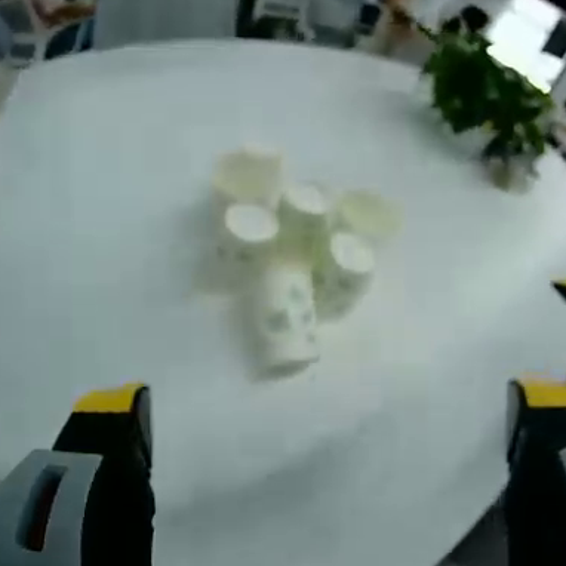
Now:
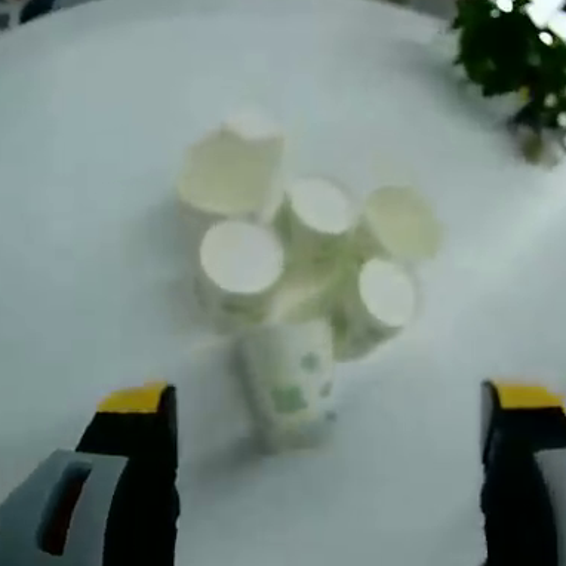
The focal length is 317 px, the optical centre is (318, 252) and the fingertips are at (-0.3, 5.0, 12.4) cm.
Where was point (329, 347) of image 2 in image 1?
[309, 289]
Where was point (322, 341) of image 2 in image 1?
[304, 284]
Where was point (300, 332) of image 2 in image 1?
[288, 275]
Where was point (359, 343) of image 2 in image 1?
[332, 293]
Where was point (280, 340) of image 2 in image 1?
[272, 279]
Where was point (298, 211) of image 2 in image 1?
[291, 200]
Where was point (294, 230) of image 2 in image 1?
[287, 213]
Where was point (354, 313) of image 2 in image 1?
[328, 271]
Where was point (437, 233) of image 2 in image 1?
[397, 221]
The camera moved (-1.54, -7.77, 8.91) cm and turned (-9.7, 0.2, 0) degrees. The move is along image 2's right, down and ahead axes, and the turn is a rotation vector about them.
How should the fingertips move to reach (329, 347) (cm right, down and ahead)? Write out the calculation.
Same point in image 1: (309, 289)
Lens distortion: small
With the camera's turn undone = (309, 289) rotated by (9.7, -0.2, 0) degrees = (308, 235)
Disparity in y = 235 − 347 = -112 px
Pixels from centre = 235 − 252 = -17 px
Depth = (focal length × move down − pixels from centre × move ahead) / disparity = (317 × (-7.77) − (-17) × 8.91) / (-112) = (-2463.09 − (-151.47)) / (-112) = -2311.62 / (-112) = 20.6 cm
Right of the camera ≈ 0.8 cm
Down from the camera ≈ 6.3 cm
From the fingertips = (right, down, depth) − fingertips = (0.8, 6.3, 20.6) − (-0.3, 5.0, 12.4) = (1.1, 1.3, 8.2) cm
If I closed now, would that point be between the fingertips? no
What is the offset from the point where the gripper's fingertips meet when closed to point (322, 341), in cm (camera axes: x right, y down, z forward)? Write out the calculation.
Same point in image 1: (304, 284)
Lens distortion: small
With the camera's turn undone = (304, 284) rotated by (9.7, -0.2, 0) degrees = (303, 230)
Disparity in y = 230 − 341 = -111 px
Pixels from centre = 230 − 252 = -22 px
Depth = (focal length × move down − pixels from centre × move ahead) / disparity = (317 × (-7.77) − (-22) × 8.91) / (-111) = (-2463.09 − (-196.02)) / (-111) = -2267.07 / (-111) = 20.4 cm
Right of the camera ≈ 0.3 cm
Down from the camera ≈ 5.9 cm
From the fingertips = (right, down, depth) − fingertips = (0.3, 5.9, 20.4) − (-0.3, 5.0, 12.4) = (0.6, 0.9, 8.0) cm
If I closed now, would that point be between the fingertips? no
